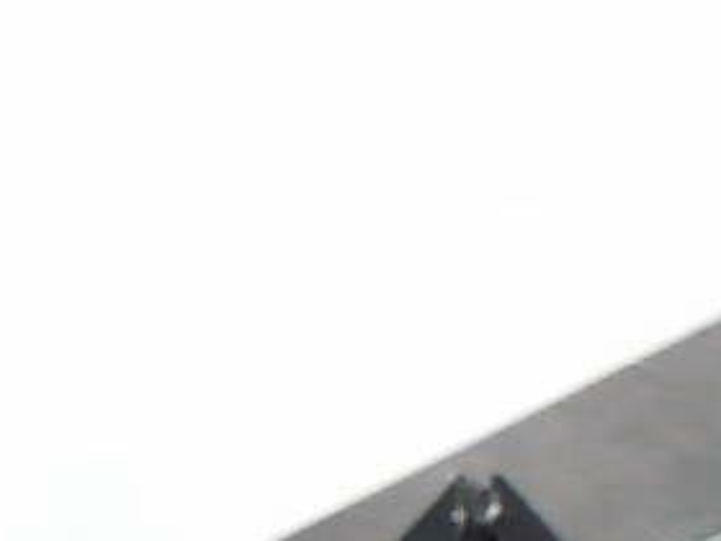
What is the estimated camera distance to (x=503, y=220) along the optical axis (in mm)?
871

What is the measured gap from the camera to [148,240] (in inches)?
29.73

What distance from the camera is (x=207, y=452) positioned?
826 millimetres

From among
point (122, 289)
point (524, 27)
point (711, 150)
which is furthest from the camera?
point (711, 150)

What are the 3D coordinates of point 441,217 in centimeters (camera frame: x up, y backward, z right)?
(3.8, -84.7, 5.9)

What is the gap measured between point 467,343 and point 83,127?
1.105 ft

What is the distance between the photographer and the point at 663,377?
898 mm

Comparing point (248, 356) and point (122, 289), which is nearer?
point (122, 289)

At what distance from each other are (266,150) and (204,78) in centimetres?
6.3

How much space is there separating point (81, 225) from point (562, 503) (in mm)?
364

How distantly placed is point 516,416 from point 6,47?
0.47m

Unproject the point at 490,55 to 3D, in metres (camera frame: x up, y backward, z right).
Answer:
(0.150, -0.810, 0.090)

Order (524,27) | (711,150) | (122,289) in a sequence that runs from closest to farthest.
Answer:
(122,289) → (524,27) → (711,150)

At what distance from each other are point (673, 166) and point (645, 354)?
157mm

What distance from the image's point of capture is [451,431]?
910mm

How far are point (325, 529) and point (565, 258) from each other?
0.910ft

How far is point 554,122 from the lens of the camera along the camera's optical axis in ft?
2.81

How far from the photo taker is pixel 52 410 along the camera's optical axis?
0.77 meters

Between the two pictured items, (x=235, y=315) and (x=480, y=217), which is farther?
(x=480, y=217)

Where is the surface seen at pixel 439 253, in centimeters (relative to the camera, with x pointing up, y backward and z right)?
(1.2, -85.8, 5.8)

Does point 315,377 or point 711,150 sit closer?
point 315,377

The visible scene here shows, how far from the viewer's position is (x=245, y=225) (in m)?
0.78

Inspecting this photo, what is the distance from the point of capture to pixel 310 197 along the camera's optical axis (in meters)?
0.80
